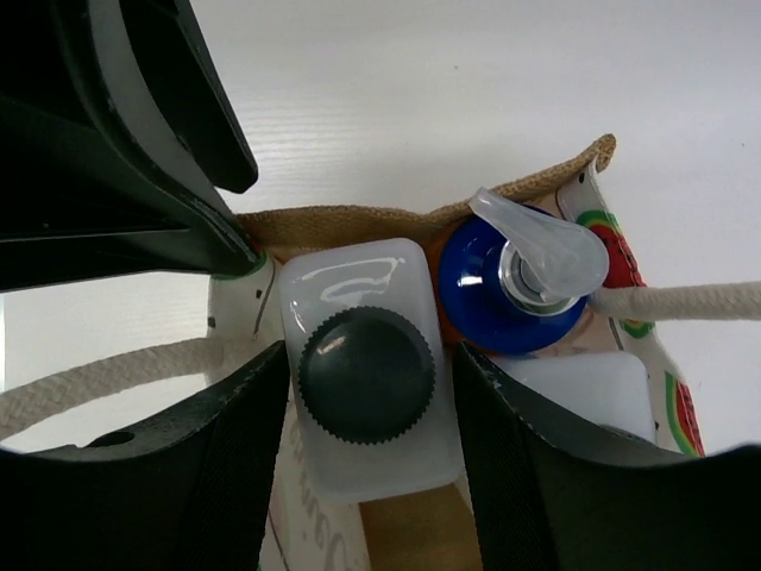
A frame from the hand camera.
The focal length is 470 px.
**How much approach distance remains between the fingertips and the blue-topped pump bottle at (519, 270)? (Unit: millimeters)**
12 mm.

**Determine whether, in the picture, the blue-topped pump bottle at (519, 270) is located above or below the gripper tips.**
Above.

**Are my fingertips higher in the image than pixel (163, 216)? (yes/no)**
No.

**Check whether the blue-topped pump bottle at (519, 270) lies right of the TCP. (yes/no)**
Yes.

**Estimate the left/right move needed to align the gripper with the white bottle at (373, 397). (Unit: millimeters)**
2 mm right.

